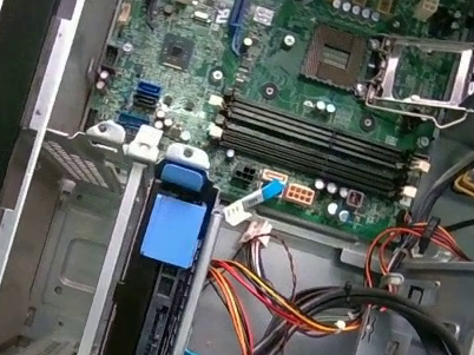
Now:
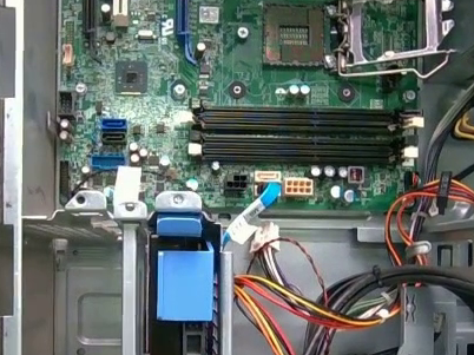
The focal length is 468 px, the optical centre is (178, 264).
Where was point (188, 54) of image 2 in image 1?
[234, 45]
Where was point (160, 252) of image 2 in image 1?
[159, 195]
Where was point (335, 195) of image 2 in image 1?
[331, 211]
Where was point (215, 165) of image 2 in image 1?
[230, 153]
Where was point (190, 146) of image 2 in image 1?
[212, 128]
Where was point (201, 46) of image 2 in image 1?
[248, 41]
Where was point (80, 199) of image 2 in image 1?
[102, 128]
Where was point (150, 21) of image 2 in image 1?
[208, 6]
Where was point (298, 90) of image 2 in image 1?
[325, 107]
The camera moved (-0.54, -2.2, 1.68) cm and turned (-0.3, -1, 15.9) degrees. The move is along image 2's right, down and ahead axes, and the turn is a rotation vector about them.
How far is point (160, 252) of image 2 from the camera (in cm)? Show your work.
Same point in image 1: (159, 195)
Lens distortion: small
Without the rotation = (159, 195) rotated by (0.3, 1, -15.9) degrees = (149, 199)
Shift in y = 199 - 252 = -53 px
Pixels from centre = 199 - 264 = -65 px
Depth = (focal length × move down - pixels from centre × move ahead) / shift = (468 × (-2.2) - (-65) × 1.68) / (-53) = (-1029.6 - (-109.2)) / (-53) = -920.4 / (-53) = 17.4 cm
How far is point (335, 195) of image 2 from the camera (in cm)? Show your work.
Same point in image 1: (331, 211)
Lens distortion: small
Without the rotation = (331, 211) rotated by (0.3, 1, -15.9) degrees = (319, 167)
Shift in y = 167 - 195 = -28 px
Pixels from centre = 167 - 264 = -97 px
Depth = (focal length × move down - pixels from centre × move ahead) / shift = (468 × (-2.2) - (-97) × 1.68) / (-28) = (-1029.6 - (-162.96)) / (-28) = -866.64 / (-28) = 31.0 cm
